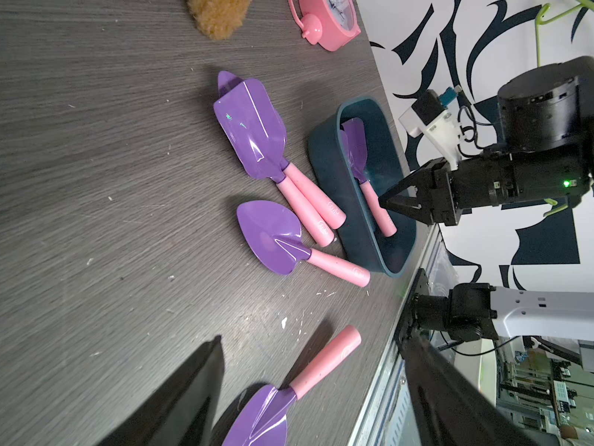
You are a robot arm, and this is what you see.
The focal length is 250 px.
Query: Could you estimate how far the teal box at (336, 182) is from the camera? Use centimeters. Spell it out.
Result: thirty-three centimetres
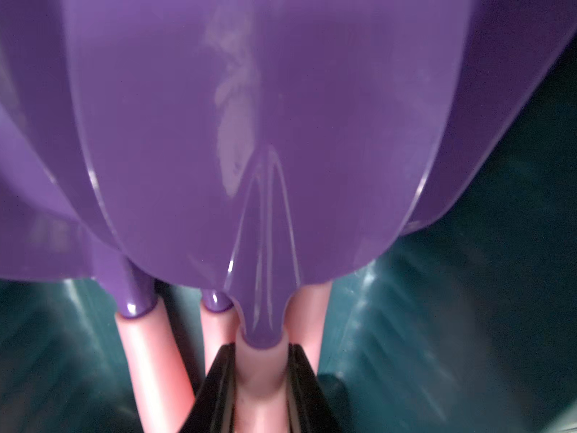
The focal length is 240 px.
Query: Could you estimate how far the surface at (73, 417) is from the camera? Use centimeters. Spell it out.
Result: ten centimetres
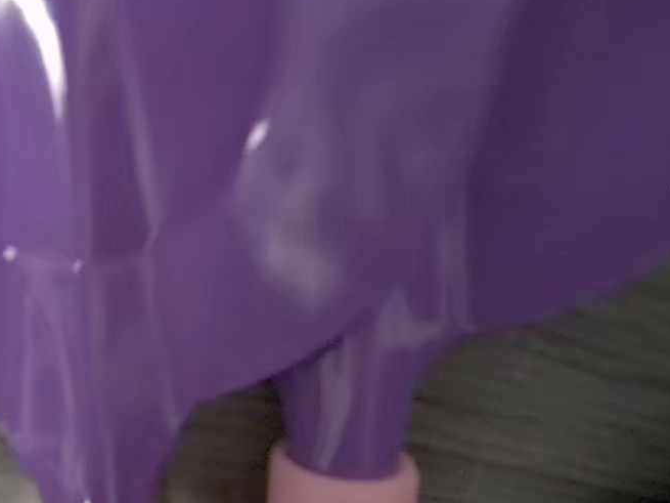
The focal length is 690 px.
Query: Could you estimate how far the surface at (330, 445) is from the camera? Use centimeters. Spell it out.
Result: eight centimetres
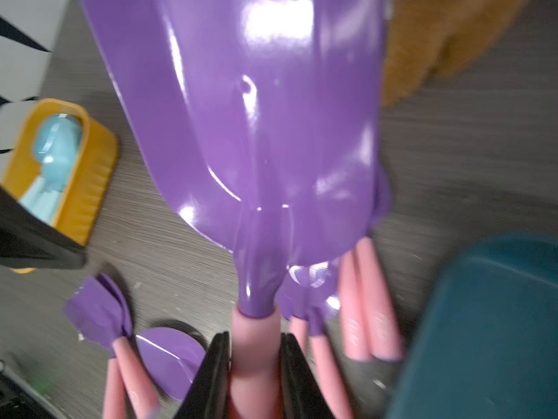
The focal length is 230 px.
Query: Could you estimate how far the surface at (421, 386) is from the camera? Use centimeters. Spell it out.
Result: twenty-three centimetres
